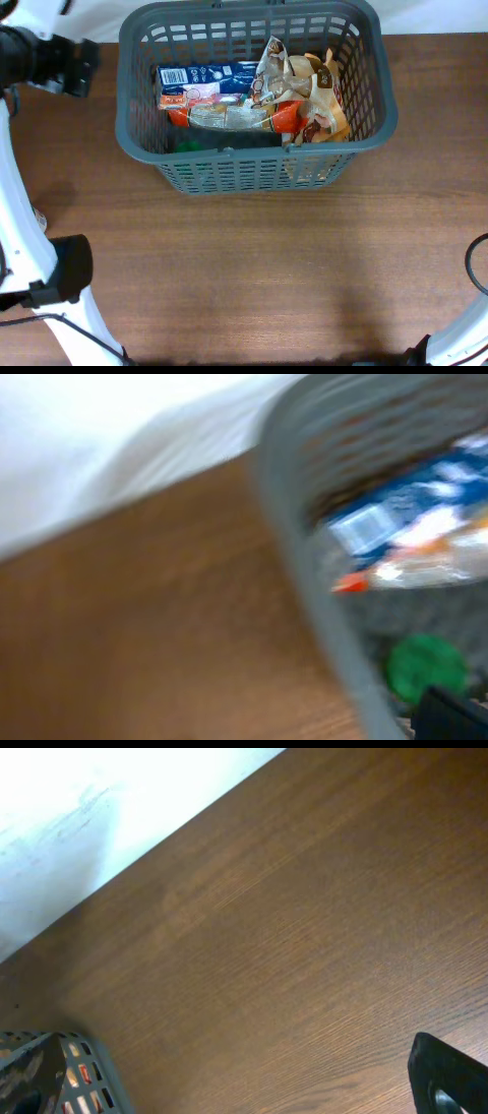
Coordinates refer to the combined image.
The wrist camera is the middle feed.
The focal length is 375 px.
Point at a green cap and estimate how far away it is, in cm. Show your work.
Location: (425, 663)
Edge pixels: (386, 677), (464, 658)
Span in the image = sqrt((464 - 386)^2 + (677 - 658)^2) = 80 px
Actual span: about 8.4 cm
Distance from the camera = focal length * actual span / span in the image = 375 * 8.4 / 80 = 39.4 cm
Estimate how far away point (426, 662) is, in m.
0.412
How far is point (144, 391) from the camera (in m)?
0.417
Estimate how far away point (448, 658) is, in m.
0.408
